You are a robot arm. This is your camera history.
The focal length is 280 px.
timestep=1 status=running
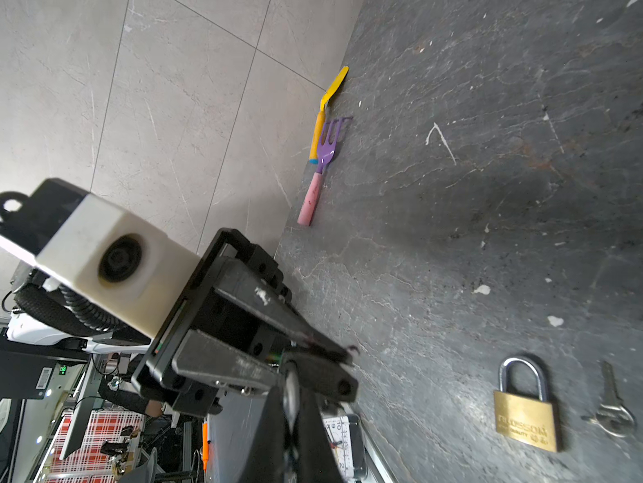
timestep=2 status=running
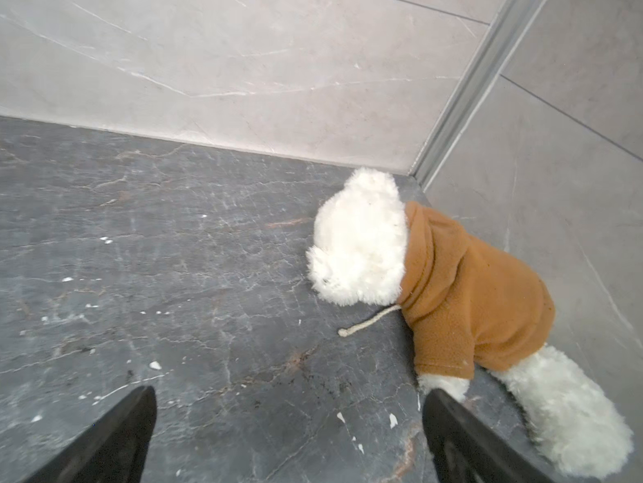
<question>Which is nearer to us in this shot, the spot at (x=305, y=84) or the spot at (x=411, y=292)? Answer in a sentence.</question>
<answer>Between the spot at (x=305, y=84) and the spot at (x=411, y=292), the one more in the foreground is the spot at (x=411, y=292).</answer>
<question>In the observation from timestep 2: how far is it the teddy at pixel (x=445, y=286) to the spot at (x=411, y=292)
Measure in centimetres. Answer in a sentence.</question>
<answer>The estimated distance from the spot at (x=411, y=292) to the teddy at pixel (x=445, y=286) is 3.1cm.</answer>
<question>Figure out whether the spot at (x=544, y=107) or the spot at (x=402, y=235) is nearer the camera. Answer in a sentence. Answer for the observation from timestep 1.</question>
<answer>In the depth comparison of the spot at (x=402, y=235) and the spot at (x=544, y=107), the closer one is the spot at (x=544, y=107).</answer>
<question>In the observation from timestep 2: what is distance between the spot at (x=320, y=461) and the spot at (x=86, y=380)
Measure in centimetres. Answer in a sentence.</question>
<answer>A straight line from the spot at (x=320, y=461) to the spot at (x=86, y=380) would be 18.9cm long.</answer>
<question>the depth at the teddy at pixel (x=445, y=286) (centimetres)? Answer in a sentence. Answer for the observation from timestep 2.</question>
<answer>The distance from the camera to the teddy at pixel (x=445, y=286) is 25.8cm.</answer>
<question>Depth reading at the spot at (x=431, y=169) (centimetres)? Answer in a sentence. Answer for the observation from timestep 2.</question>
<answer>The camera sees the spot at (x=431, y=169) at a depth of 57.3cm.</answer>
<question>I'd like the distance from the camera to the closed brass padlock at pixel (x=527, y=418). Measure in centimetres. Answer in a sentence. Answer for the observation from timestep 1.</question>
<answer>The closed brass padlock at pixel (x=527, y=418) sits 20.3cm from the camera.</answer>
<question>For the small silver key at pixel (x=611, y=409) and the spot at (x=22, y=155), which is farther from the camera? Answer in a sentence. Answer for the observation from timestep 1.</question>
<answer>Between the small silver key at pixel (x=611, y=409) and the spot at (x=22, y=155), the one lying at greater depth is the spot at (x=22, y=155).</answer>
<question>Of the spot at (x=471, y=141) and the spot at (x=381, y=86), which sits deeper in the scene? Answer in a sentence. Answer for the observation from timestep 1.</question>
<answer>Between the spot at (x=381, y=86) and the spot at (x=471, y=141), the one that lies farther from the camera is the spot at (x=381, y=86).</answer>
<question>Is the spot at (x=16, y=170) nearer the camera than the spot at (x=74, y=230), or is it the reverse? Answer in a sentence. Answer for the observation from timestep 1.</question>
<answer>Comparing the spot at (x=16, y=170) and the spot at (x=74, y=230), the smaller distance from the camera belongs to the spot at (x=74, y=230).</answer>
